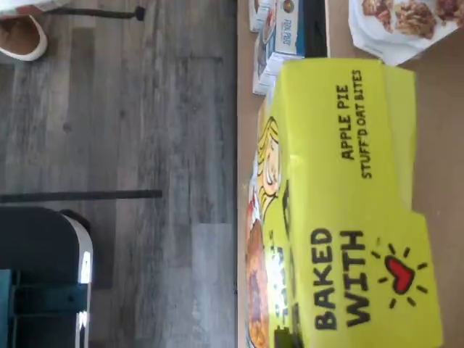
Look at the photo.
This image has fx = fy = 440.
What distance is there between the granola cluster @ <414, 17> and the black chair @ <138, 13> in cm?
96.4
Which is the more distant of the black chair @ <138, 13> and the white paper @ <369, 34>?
black chair
